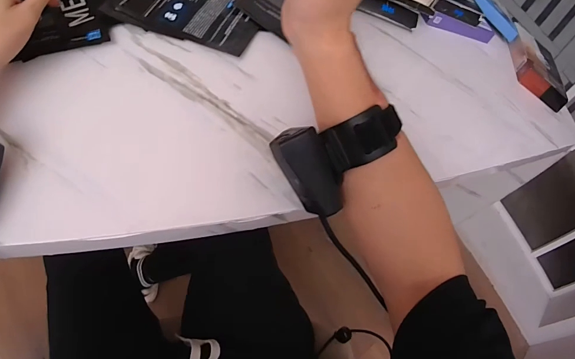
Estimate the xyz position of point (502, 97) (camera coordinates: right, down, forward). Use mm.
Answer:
(346, -121, 496)

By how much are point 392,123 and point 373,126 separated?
0.023 m

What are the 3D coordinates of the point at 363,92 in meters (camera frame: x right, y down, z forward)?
(0.057, -0.063, 0.260)

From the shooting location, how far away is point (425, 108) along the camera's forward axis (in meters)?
0.412

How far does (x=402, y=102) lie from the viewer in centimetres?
40.7

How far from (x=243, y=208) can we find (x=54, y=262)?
40.2 cm

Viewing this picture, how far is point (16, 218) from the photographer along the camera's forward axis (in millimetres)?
217

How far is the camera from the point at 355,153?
0.878 feet

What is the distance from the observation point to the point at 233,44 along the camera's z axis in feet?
1.160

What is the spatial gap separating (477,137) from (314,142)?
0.270m

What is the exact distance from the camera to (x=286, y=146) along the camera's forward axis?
0.846ft

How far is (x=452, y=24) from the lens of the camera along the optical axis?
1.703 feet

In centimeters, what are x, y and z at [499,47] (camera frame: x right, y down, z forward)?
(42.7, -24.7, 59.4)

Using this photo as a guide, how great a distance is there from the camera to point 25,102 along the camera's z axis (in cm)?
25.6

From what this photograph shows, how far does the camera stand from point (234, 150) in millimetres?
305

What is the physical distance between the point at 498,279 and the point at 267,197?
1.301 m

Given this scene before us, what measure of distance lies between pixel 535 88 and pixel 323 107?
51.9 cm
